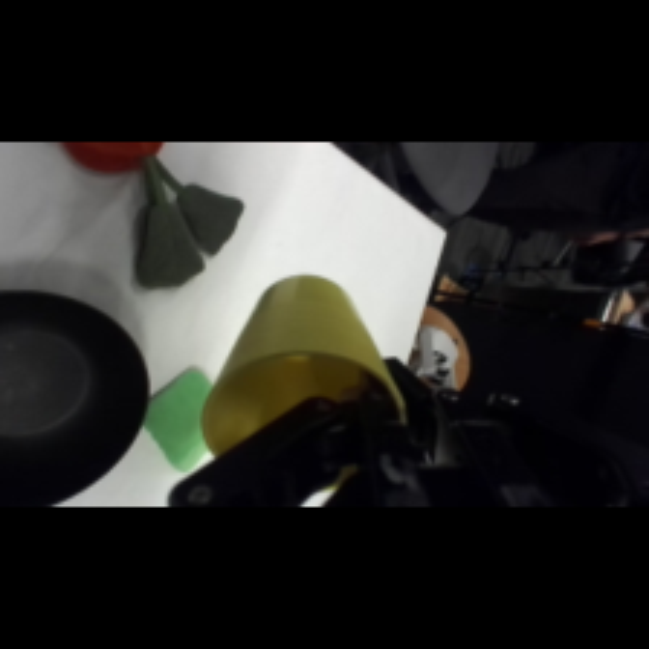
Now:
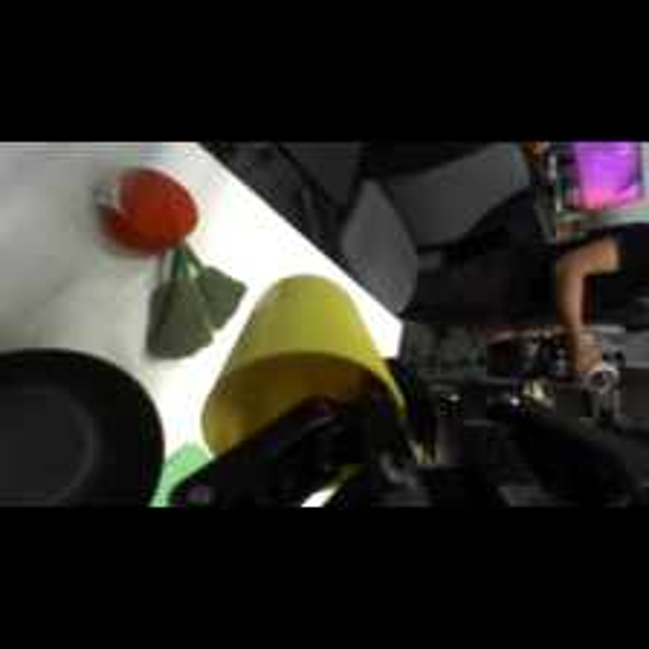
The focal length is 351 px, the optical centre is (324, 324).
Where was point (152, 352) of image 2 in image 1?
[140, 281]
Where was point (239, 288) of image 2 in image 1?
[232, 206]
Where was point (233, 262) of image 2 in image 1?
[226, 177]
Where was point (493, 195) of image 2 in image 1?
out of view
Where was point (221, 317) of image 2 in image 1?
[214, 241]
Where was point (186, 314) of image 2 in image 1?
[167, 241]
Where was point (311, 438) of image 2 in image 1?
on the gripper
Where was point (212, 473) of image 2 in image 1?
on the gripper
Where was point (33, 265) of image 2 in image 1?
out of view
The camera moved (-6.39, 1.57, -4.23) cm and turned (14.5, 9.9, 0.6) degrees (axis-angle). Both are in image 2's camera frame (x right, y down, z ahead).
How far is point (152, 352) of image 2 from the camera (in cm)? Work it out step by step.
Same point in image 1: (140, 281)
Lens distortion: small
With the camera's turn undone = (140, 281) rotated by (-14.5, -9.9, -0.6) degrees = (53, 373)
Shift in x = 53 - 152 = -99 px
Pixels from centre = 53 - 324 = -271 px
Depth = (focal length · move right - pixels from centre · move ahead) / shift = (351 · (-6.39) - (-271) · (-4.23)) / (-99) = (-2242.89 - 1146.33) / (-99) = -3389.22 / (-99) = 34.2 cm
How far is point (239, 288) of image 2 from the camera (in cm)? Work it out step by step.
Same point in image 1: (232, 206)
Lens distortion: small
With the camera's turn undone = (232, 206) rotated by (-14.5, -9.9, -0.6) degrees = (169, 296)
Shift in x = 169 - 239 = -70 px
Pixels from centre = 169 - 324 = -155 px
Depth = (focal length · move right - pixels from centre · move ahead) / shift = (351 · (-6.39) - (-155) · (-4.23)) / (-70) = (-2242.89 - 655.65) / (-70) = -2898.54 / (-70) = 41.4 cm
